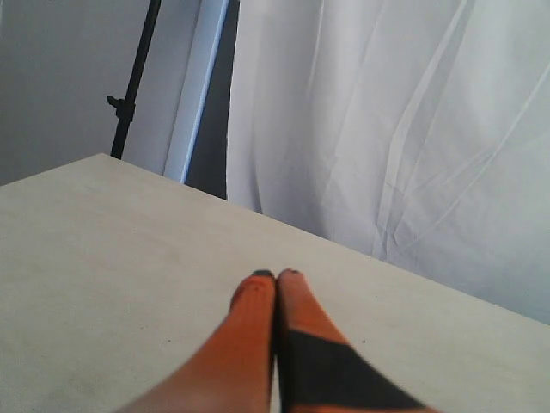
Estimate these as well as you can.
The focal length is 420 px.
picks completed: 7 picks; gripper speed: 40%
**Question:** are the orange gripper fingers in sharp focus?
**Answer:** no, they look blurry, especially toward the bottom of the photo.

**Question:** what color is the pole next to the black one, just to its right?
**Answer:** white

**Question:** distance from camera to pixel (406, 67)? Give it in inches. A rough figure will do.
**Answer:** 29 in

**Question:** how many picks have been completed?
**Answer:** 7 picks have been completed.

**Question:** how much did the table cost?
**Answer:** i can't tell what it cost from a photo.

